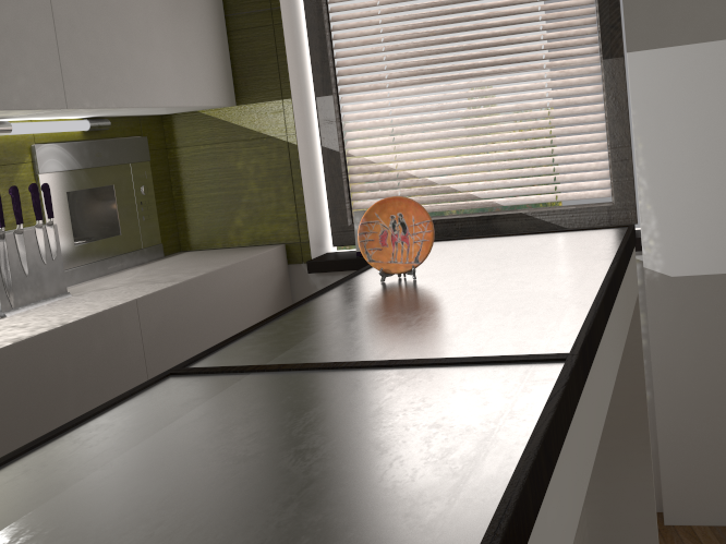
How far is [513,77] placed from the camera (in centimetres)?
357

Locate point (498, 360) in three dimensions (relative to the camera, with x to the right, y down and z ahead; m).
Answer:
(0.20, 0.13, 1.38)

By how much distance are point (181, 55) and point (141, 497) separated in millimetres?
2557

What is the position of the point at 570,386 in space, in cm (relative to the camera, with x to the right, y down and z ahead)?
(27, 15, 125)

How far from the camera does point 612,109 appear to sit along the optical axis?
11.3ft

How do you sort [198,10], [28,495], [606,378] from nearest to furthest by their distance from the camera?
[28,495], [606,378], [198,10]

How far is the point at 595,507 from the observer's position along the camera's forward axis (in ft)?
9.45

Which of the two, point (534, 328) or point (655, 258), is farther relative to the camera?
point (655, 258)

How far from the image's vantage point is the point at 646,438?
279cm

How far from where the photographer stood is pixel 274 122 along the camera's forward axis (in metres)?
3.70

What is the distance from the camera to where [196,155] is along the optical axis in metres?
3.82

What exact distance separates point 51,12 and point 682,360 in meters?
2.26

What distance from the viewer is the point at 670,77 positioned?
311 cm

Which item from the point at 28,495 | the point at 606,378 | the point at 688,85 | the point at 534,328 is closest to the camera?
the point at 28,495

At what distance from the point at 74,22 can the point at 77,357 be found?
974mm

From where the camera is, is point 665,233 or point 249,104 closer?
point 665,233

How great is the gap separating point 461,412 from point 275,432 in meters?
0.23

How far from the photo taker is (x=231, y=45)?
370 centimetres

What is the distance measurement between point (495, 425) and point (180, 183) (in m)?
2.95

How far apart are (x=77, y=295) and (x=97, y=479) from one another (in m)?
1.96

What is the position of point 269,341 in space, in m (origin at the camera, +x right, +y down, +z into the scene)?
(-0.16, 0.12, 1.73)

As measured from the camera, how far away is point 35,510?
3.35 feet

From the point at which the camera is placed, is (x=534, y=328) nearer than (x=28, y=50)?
Yes
